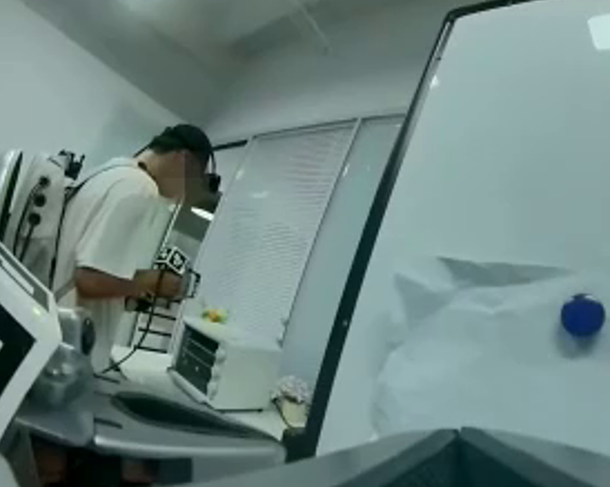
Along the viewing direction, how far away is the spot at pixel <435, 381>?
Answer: 22 centimetres
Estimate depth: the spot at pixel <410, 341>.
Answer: 25 centimetres
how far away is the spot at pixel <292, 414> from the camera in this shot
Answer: 135 centimetres
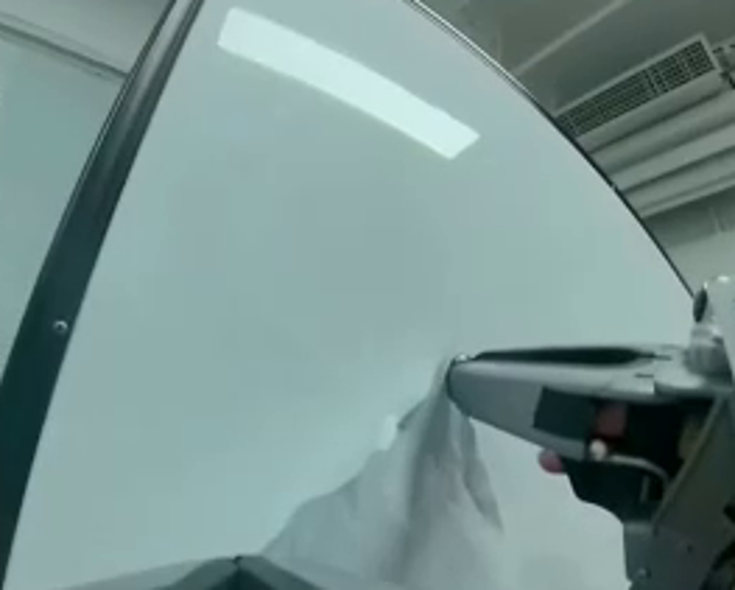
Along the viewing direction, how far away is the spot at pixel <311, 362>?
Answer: 19 centimetres
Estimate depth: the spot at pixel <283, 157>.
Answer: 22 centimetres
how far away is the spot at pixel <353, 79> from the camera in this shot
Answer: 29 centimetres
